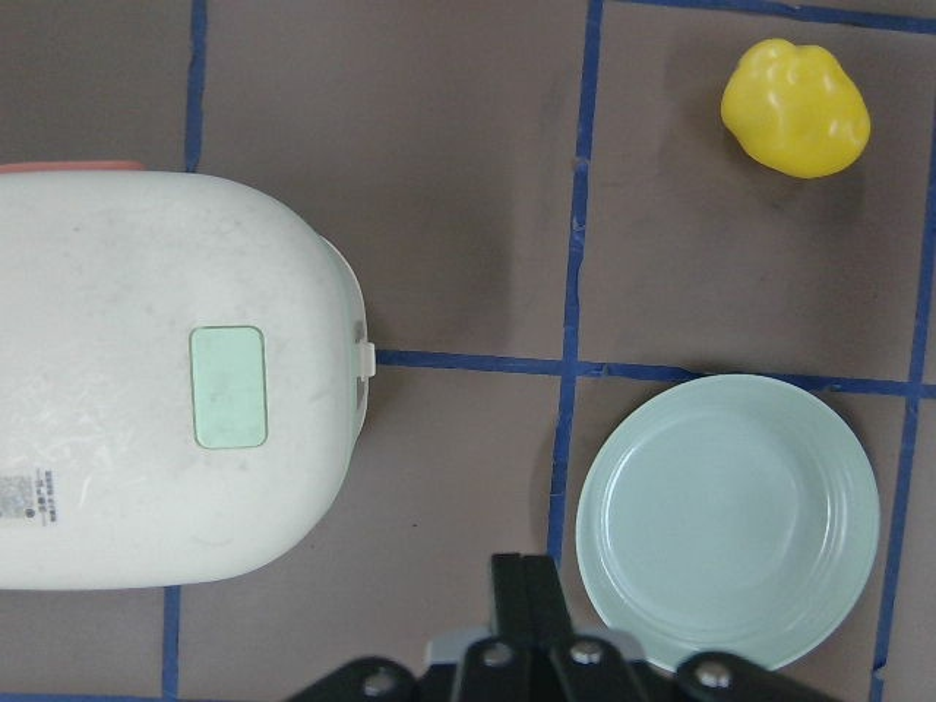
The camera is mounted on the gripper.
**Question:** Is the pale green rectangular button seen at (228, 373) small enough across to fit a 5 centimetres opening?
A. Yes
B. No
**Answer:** A

